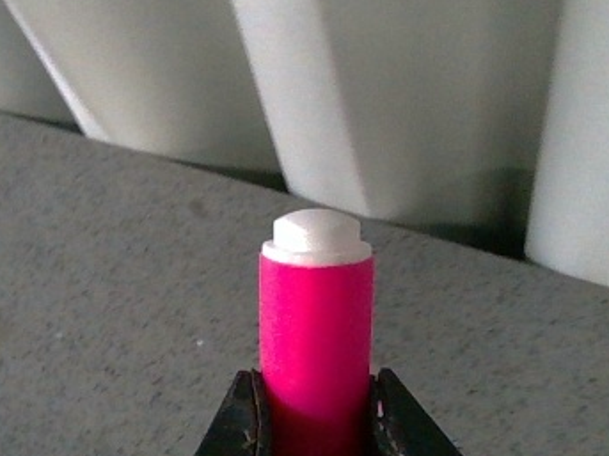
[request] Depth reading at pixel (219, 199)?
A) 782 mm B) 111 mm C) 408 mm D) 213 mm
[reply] C
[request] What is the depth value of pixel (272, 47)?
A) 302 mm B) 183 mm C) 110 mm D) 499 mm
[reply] A
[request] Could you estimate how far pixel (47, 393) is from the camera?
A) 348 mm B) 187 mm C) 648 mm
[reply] A
